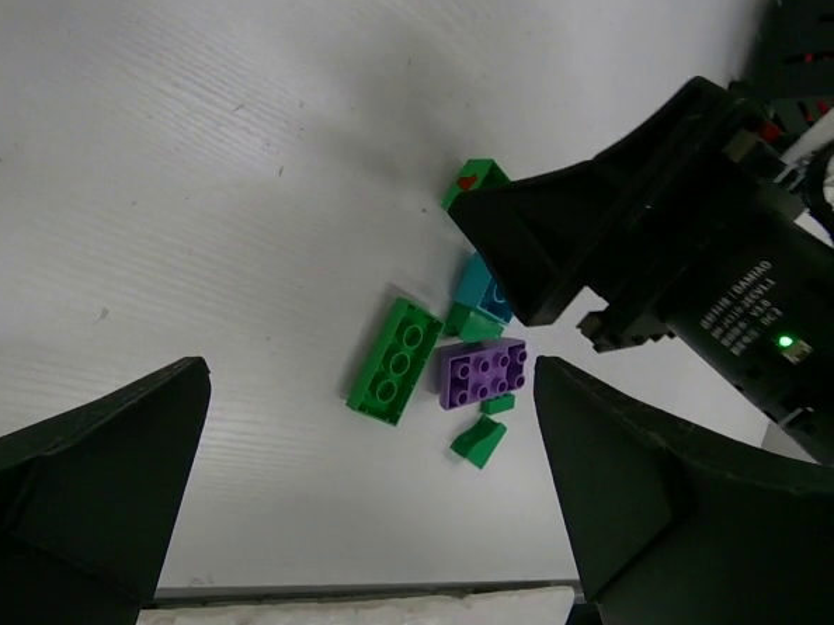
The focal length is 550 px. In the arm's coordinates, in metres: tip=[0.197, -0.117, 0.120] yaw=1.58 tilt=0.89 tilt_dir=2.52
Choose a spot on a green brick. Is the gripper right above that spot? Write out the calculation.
Green brick: pixel (382, 388)
Spot straight below the gripper: (221, 301)
Offset right in the image ≈ 0.082 m
Offset up in the image ≈ -0.058 m
Image right, in the arm's axes = (cos(yaw), sin(yaw)) = (cos(1.58), sin(1.58)) = (-0.009, 1.000)
Image up, in the arm's axes = (-sin(yaw), cos(yaw)) = (-1.000, -0.009)
Move = offset right × image right + offset up × image up = 0.082 × (-0.009, 1.000) + (-0.058) × (-1.000, -0.009) = (0.057, 0.083) m
Goal = tip + move = (0.197, -0.117) + (0.057, 0.083) = (0.254, -0.034) m
Distance to move = √(0.057² + 0.083²) = 0.101 m
Lined up (within 0.02 m)? 0.101 ≥ 0.02, so no
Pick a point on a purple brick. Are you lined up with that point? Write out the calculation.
Purple brick: pixel (479, 371)
Spot straight below the gripper: (221, 301)
Offset right in the image ≈ 0.139 m
Offset up in the image ≈ -0.055 m
Image right, in the arm's axes = (cos(yaw), sin(yaw)) = (cos(1.58), sin(1.58)) = (-0.009, 1.000)
Image up, in the arm's axes = (-sin(yaw), cos(yaw)) = (-1.000, -0.009)
Move = offset right × image right + offset up × image up = 0.139 × (-0.009, 1.000) + (-0.055) × (-1.000, -0.009) = (0.054, 0.139) m
Goal = tip + move = (0.197, -0.117) + (0.054, 0.139) = (0.251, 0.022) m
Distance to move = √(0.054² + 0.139²) = 0.149 m
Lined up (within 0.02 m)? 0.149 ≥ 0.02, so no
